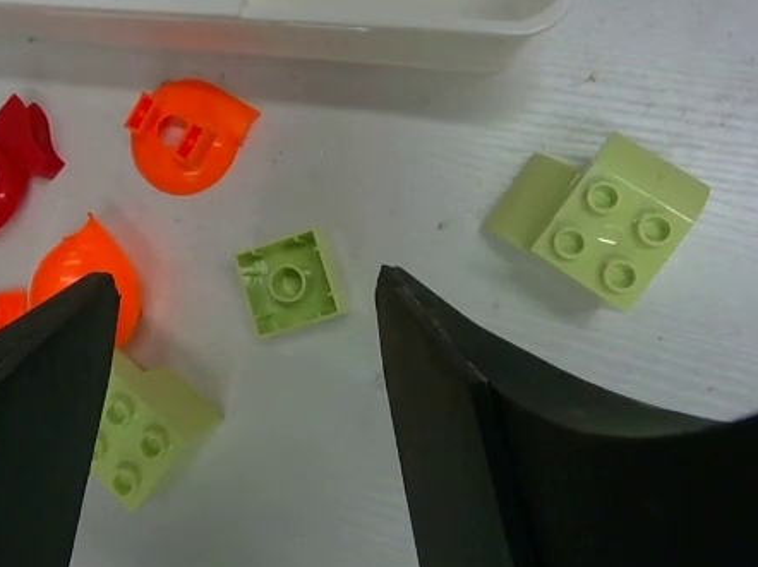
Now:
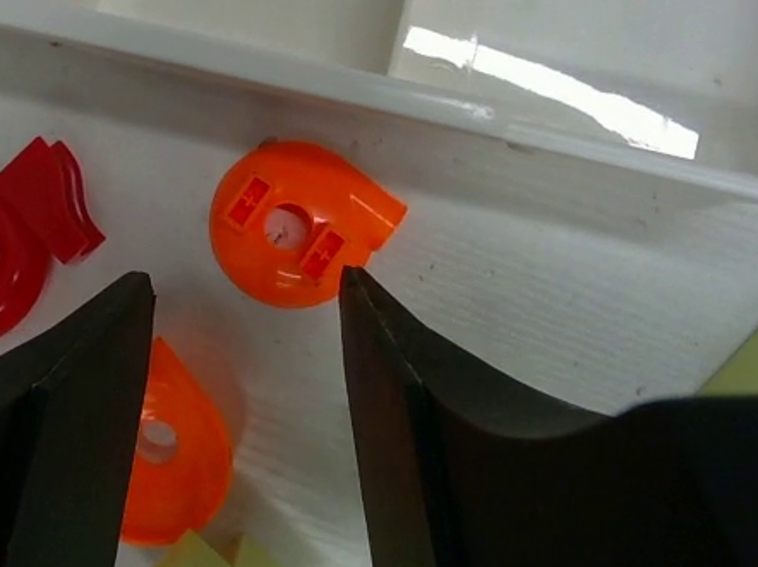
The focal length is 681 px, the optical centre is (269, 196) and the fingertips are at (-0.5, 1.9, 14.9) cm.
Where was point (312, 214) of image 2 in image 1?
[189, 121]
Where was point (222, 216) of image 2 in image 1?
[128, 129]
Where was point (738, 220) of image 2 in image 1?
[499, 89]
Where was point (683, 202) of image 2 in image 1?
[455, 82]
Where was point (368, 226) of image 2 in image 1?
[230, 125]
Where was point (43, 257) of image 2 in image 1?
[23, 179]
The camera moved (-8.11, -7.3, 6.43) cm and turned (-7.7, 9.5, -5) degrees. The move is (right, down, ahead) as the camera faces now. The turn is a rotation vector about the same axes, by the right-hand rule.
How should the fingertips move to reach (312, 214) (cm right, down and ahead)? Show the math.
Match in image 1: (189, 121)
Lens distortion: small
Without the rotation = (189, 121) rotated by (7.7, -9.5, 5) degrees = (79, 10)
Parallax in x = 79 - 312 = -233 px
Pixels from centre = 79 - 269 = -190 px
Depth = (focal length * move right - pixels from centre * move ahead) / parallax = (681 * (-8.11) - (-190) * 6.43) / (-233) = (-5522.91 - (-1221.7)) / (-233) = -4301.21 / (-233) = 18.5 cm
Right of the camera = (x - centre x) * depth / focal length = (312 - 269) * 18.5 / 681 = 1.2 cm
Down from the camera = (y - centre y) * depth / focal length = (214 - 196) * 18.5 / 681 = 0.5 cm
Offset = (right, down, depth) - fingertips = (1.2, 0.5, 18.5) - (-0.5, 1.9, 14.9) = (1.7, -1.4, 3.6) cm
Between the fingers? no
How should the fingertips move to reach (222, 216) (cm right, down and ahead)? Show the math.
Match in image 1: (128, 129)
Lens distortion: small
Without the rotation = (128, 129) rotated by (7.7, -9.5, 5) degrees = (11, 11)
Parallax in x = 11 - 222 = -211 px
Pixels from centre = 11 - 269 = -258 px
Depth = (focal length * move right - pixels from centre * move ahead) / parallax = (681 * (-8.11) - (-258) * 6.43) / (-211) = (-5522.91 - (-1658.94)) / (-211) = -3863.97 / (-211) = 18.3 cm
Right of the camera = (x - centre x) * depth / focal length = (222 - 269) * 18.3 / 681 = -1.3 cm
Down from the camera = (y - centre y) * depth / focal length = (216 - 196) * 18.3 / 681 = 0.5 cm
Offset = (right, down, depth) - fingertips = (-1.3, 0.5, 18.3) - (-0.5, 1.9, 14.9) = (-0.8, -1.4, 3.4) cm
Between the fingers? no
